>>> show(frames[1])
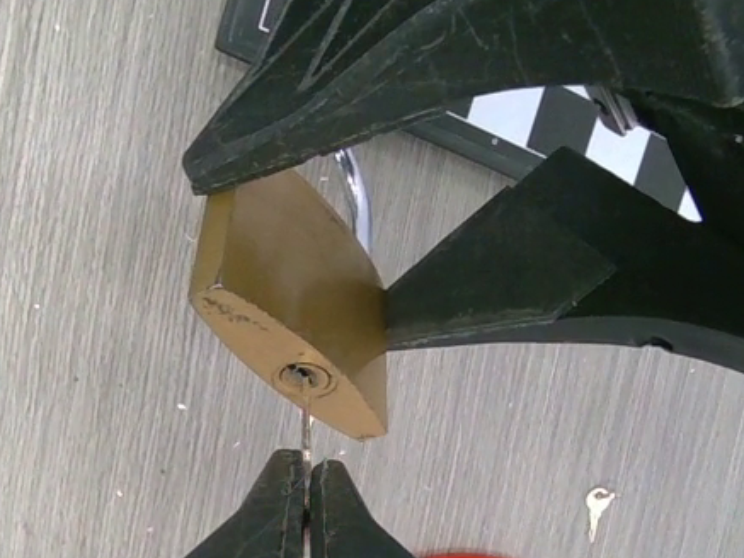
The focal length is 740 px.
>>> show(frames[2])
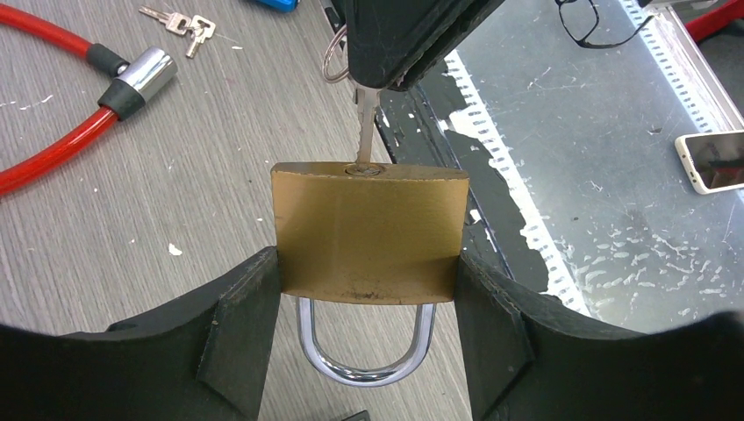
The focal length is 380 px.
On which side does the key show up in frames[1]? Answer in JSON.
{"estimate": "right"}
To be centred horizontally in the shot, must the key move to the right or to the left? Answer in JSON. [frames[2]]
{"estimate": "right"}
